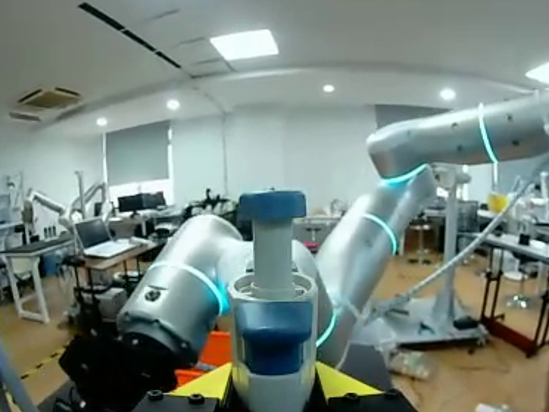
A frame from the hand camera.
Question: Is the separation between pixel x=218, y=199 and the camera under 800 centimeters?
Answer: yep

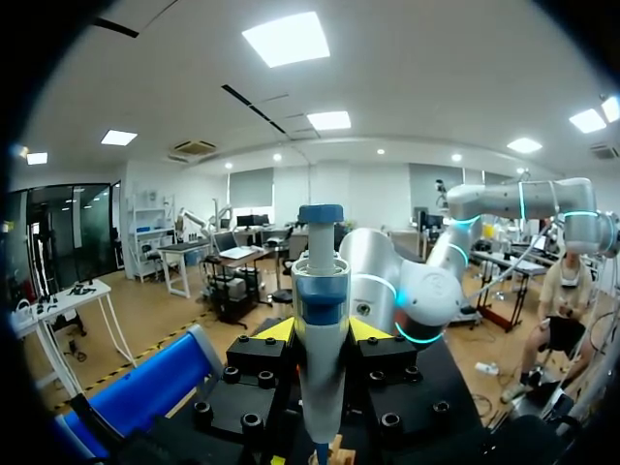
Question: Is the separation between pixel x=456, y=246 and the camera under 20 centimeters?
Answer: nope

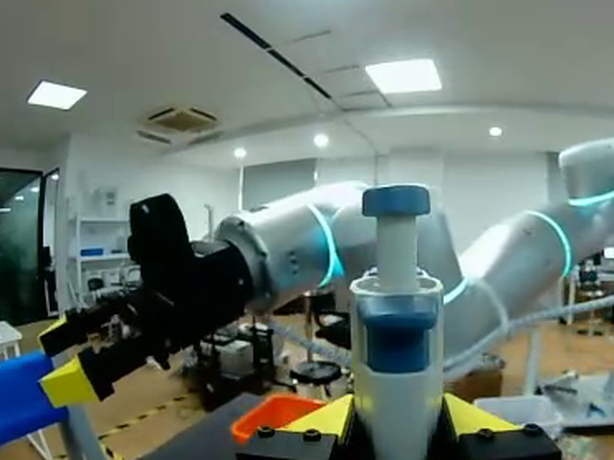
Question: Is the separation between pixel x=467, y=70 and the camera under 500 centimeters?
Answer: yep

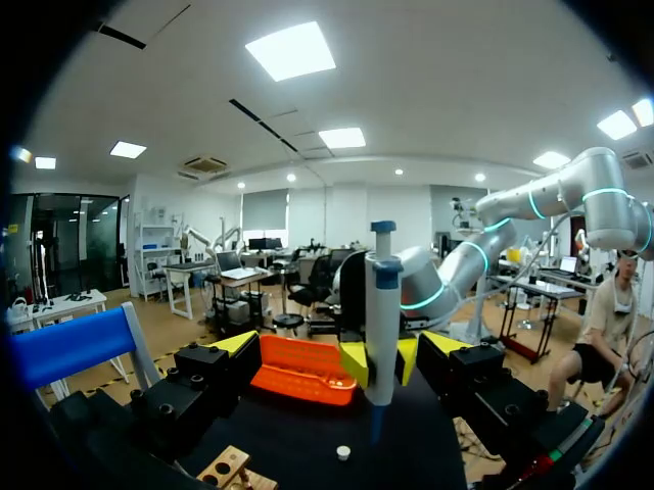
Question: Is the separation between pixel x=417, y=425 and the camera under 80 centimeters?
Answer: yep

